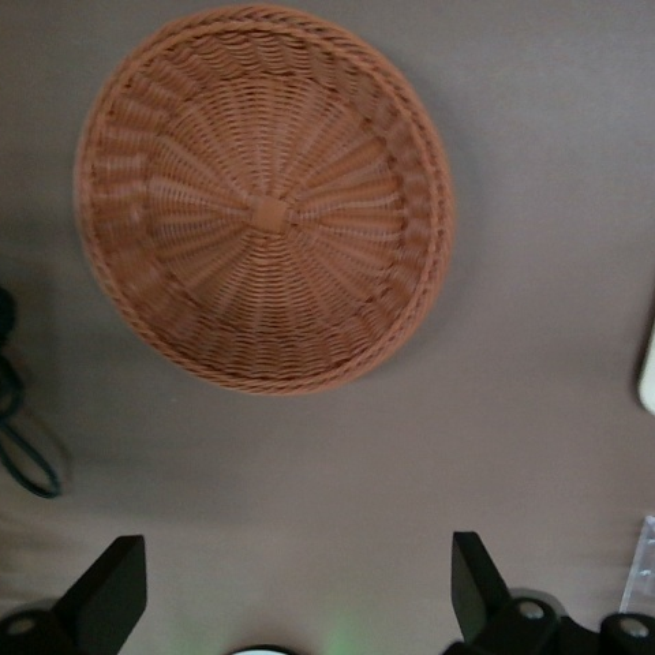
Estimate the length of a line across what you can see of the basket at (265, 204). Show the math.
True size ≈ 29.0 cm
Edges: (77, 199), (452, 199)
Apparent size = 452 - 77 = 375 px
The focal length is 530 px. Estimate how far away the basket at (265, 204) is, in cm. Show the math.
Distance = focal length · true size / apparent size = 530 · 29.0 / 375 = 41.0 cm
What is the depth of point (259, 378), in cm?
46.3
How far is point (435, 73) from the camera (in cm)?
42.0
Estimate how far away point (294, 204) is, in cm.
44.5
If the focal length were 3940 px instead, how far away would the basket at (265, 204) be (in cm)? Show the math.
Distance = focal length · true size / apparent size = 3940 · 29.0 / 375 = 304.7 cm
